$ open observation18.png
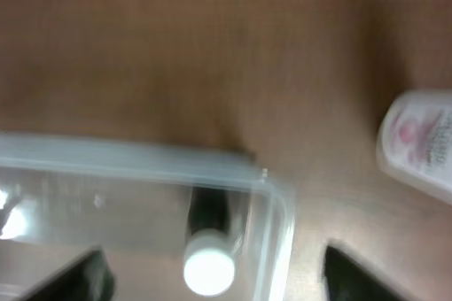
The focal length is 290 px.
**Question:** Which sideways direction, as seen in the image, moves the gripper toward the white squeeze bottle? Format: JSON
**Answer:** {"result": "right"}

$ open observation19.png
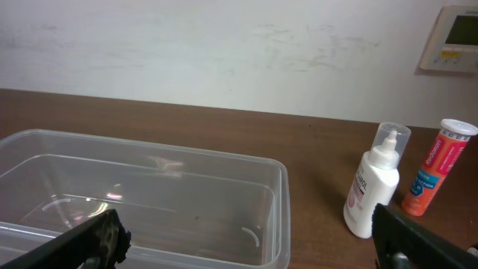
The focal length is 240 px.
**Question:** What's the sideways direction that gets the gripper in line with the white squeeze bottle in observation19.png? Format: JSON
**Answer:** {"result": "right"}

